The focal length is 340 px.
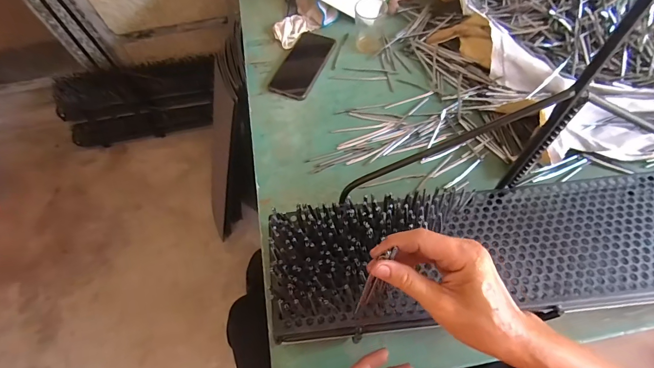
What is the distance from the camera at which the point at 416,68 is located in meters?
0.636

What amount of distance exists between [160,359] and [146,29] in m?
1.024

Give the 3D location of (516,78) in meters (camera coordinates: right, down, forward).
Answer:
(0.328, -0.183, 0.581)

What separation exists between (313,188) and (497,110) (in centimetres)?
33.7

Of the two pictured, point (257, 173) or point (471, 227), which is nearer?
point (471, 227)

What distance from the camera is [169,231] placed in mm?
1102

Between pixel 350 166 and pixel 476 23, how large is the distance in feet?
1.187

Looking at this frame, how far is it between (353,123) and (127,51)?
38.02 inches

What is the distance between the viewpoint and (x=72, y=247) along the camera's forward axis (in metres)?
1.120

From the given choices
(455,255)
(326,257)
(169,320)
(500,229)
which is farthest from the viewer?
(169,320)

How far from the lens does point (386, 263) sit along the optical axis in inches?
10.65

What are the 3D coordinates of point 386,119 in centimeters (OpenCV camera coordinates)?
(10.3, -11.2, 58.0)

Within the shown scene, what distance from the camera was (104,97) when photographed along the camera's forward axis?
1.181 m

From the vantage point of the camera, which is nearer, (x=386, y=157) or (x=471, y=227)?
(x=471, y=227)

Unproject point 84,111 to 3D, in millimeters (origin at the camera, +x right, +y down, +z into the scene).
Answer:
(-859, -258, 1192)

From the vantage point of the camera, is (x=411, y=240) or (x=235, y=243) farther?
(x=235, y=243)

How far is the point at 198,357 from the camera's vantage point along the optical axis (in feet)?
3.174

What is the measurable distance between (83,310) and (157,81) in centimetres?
78.8

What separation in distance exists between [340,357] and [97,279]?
3.315ft

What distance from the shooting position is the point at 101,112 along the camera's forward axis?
121.6cm

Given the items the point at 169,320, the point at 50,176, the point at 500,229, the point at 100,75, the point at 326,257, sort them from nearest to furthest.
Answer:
the point at 326,257, the point at 500,229, the point at 169,320, the point at 100,75, the point at 50,176

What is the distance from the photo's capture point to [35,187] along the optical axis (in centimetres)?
122.3

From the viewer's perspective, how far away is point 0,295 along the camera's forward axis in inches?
43.11
